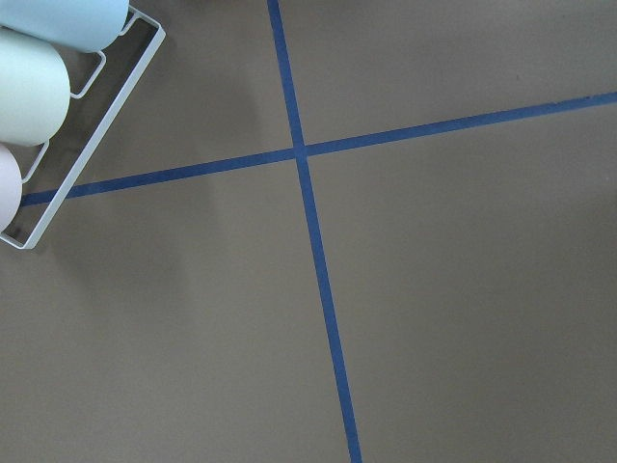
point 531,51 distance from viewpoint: 0.40 m.
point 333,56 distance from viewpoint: 0.40 m.
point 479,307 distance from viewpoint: 0.40 m.
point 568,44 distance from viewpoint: 0.41 m.
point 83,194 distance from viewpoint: 0.39 m.
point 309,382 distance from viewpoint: 0.39 m.
